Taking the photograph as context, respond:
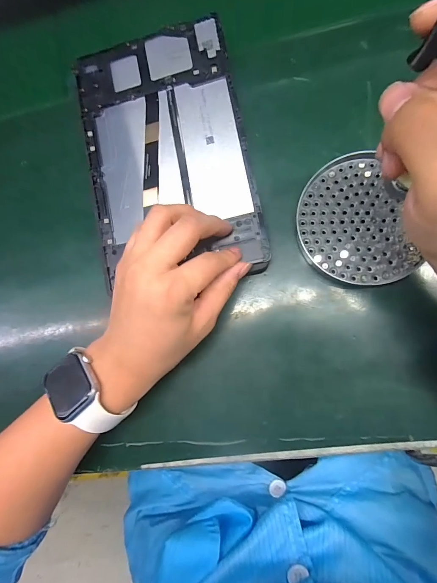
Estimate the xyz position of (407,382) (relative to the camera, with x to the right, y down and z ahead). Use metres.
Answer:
(0.164, 0.079, 0.267)

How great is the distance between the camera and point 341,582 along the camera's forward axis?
0.28m

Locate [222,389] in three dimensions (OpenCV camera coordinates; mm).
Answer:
(3, 92, 291)

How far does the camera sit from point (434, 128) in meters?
0.13

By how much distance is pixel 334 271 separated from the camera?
27.3 cm

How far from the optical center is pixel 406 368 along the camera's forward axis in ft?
0.88

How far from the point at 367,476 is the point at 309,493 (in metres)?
0.07

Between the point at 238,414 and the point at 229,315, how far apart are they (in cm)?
9.2

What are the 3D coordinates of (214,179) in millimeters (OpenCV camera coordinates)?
(-4, -102, 281)

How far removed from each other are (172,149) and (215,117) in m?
0.05

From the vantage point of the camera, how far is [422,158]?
133 millimetres

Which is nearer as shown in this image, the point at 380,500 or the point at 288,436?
the point at 288,436

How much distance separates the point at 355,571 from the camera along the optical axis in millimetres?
292

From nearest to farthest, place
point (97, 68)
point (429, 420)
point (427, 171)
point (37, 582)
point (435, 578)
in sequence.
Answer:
point (427, 171)
point (429, 420)
point (97, 68)
point (435, 578)
point (37, 582)

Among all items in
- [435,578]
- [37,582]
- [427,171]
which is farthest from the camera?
[37,582]

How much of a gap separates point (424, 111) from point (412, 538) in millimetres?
442

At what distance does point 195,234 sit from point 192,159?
98mm

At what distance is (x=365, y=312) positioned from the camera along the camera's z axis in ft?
0.89

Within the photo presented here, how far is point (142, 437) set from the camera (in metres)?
0.29

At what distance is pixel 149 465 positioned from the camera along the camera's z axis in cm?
29.3

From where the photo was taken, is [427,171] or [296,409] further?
[296,409]

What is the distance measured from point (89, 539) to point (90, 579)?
0.12 meters

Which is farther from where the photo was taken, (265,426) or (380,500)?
(380,500)
